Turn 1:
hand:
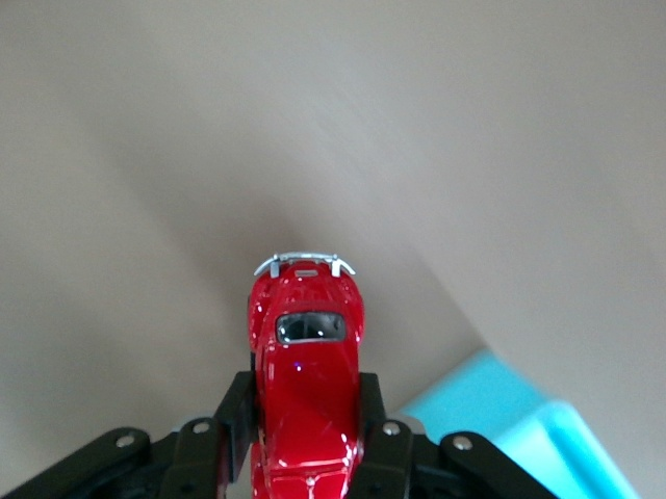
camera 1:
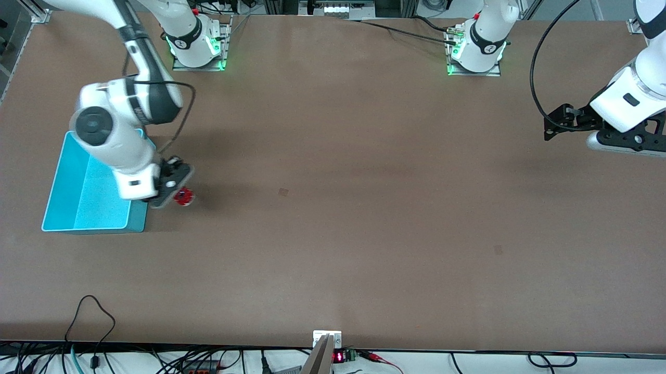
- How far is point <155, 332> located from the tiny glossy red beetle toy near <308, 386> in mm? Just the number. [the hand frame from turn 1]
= 226
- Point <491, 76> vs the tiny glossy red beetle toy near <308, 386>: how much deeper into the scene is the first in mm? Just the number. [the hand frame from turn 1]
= 159
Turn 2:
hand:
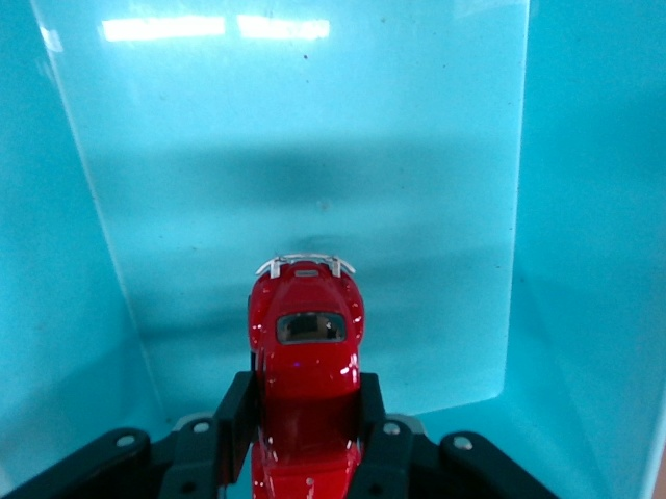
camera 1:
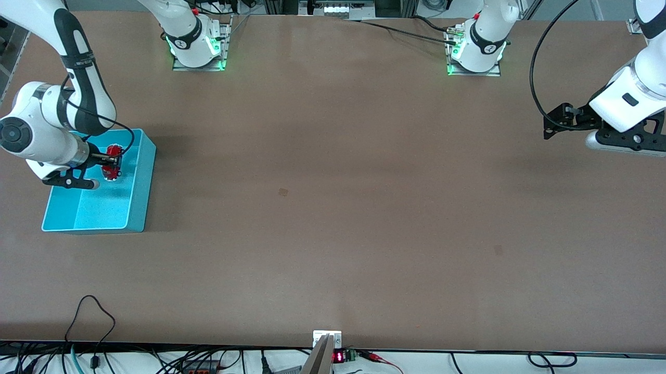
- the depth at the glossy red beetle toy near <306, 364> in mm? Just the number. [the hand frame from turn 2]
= 130
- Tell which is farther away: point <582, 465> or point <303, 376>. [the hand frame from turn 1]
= point <582, 465>
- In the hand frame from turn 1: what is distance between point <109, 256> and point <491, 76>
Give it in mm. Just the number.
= 318
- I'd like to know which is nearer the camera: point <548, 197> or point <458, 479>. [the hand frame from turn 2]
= point <458, 479>
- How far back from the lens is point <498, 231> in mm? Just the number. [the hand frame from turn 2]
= 229
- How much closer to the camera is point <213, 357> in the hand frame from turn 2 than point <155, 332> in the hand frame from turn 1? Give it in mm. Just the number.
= 89
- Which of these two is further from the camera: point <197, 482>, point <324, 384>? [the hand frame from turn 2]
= point <324, 384>
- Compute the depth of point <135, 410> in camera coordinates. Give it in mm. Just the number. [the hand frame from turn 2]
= 206
